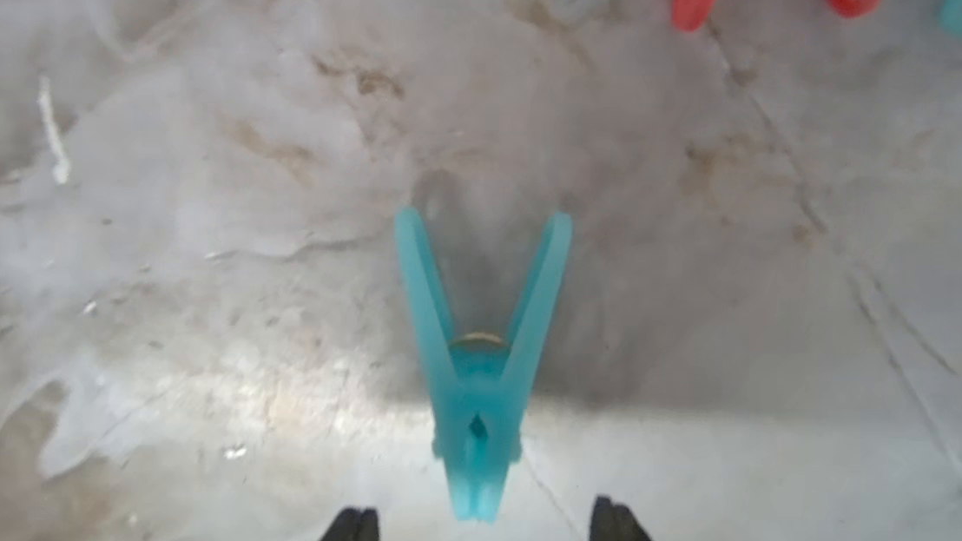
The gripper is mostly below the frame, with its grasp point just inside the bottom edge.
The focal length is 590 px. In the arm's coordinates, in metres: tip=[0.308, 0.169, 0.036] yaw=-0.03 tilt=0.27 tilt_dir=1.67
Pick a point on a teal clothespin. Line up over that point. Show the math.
Teal clothespin: pixel (478, 353)
Going straight down, the gripper lands at: (494, 486)
Gap right in the image ≈ -0.004 m
Gap up in the image ≈ 0.022 m
Image right, in the arm's axes = (cos(yaw), sin(yaw)) = (cos(-0.03), sin(-0.03)) = (1.000, -0.030)
Image up, in the arm's axes = (-sin(yaw), cos(yaw)) = (0.030, 1.000)
Move = gap right * image right + gap up * image up = -0.004 * (1.000, -0.030) + 0.022 * (0.030, 1.000) = (-0.003, 0.022) m
Target = tip + move = (0.308, 0.169) + (-0.003, 0.022) = (0.305, 0.191) m
Length of the move = sqrt((-0.003)^2 + 0.022^2) = 0.022 m
Lined up already (within 0.02 m)? 0.022 >= 0.02, so no
